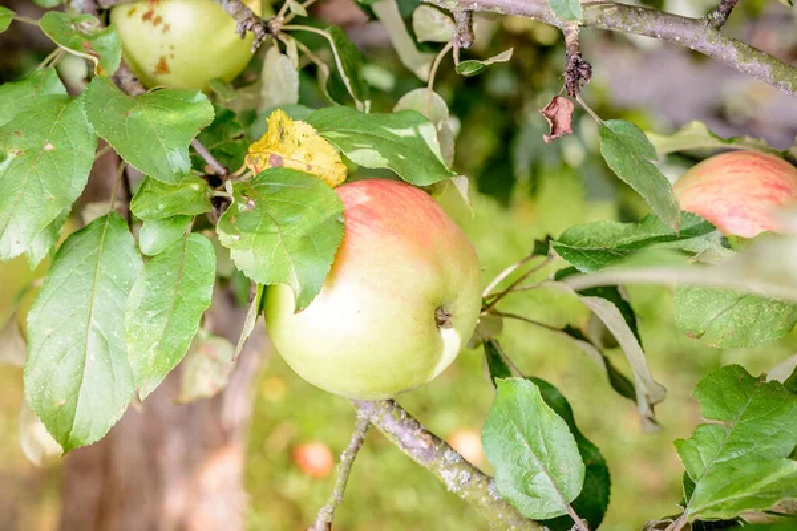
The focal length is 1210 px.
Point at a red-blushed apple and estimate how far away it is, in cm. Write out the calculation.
Pixel: (383, 296)
Opposite edges: (322, 386), (441, 209)
Size in the image = sqrt((441 - 322)^2 + (386 - 209)^2) = 213 px
Actual size ≈ 7.3 cm
Distance from the camera = focal length * actual size / size in the image = 1210 * 7.3 / 213 = 41.5 cm
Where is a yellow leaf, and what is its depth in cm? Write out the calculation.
Pixel: (295, 150)
Opposite edges: (261, 138), (346, 167)
Size in the image = sqrt((346 - 261)^2 + (167 - 138)^2) = 90 px
Actual size ≈ 3.2 cm
Distance from the camera = focal length * actual size / size in the image = 1210 * 3.2 / 90 = 43.0 cm
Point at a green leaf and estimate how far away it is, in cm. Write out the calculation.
Pixel: (84, 335)
Opposite edges: (65, 449), (100, 218)
Size in the image = sqrt((100 - 65)^2 + (449 - 218)^2) = 234 px
Actual size ≈ 8.4 cm
Distance from the camera = focal length * actual size / size in the image = 1210 * 8.4 / 234 = 43.4 cm
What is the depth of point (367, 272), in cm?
40.8
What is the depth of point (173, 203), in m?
0.412
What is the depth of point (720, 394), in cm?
41.5
